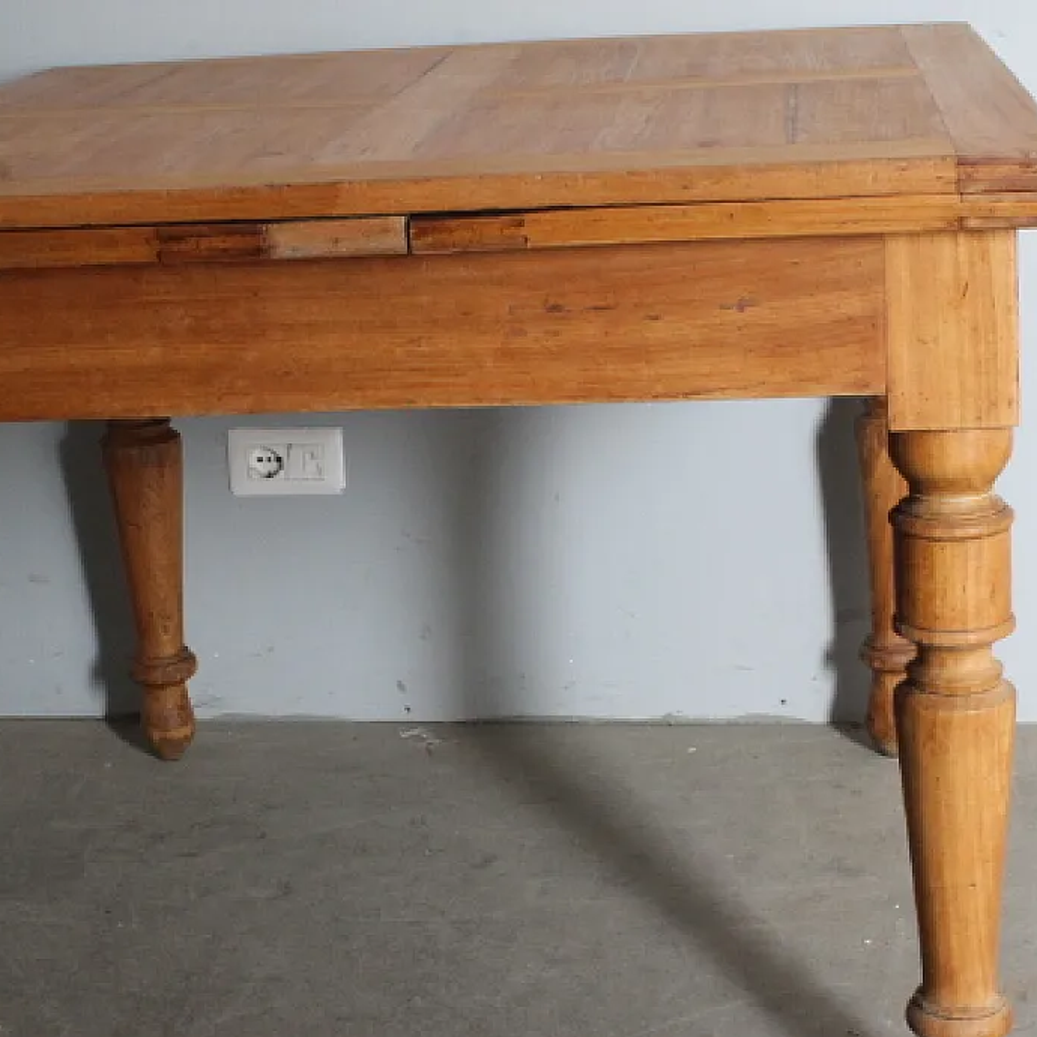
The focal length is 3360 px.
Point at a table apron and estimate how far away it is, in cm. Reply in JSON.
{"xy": [382, 329], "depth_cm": 248.0}
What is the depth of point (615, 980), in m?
2.921
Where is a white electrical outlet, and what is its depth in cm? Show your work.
Position in the image: (287, 460)
Opposite edges: (232, 460), (343, 460)
Span in pixels = 343 - 232 = 111 px
True span ≈ 11.6 cm
Distance from the camera = focal length · true span / span in pixels = 3360 · 11.6 / 111 = 351.1 cm
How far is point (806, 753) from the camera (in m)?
3.419
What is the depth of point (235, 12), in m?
3.358
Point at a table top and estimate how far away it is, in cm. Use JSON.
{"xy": [429, 139], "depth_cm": 261.1}
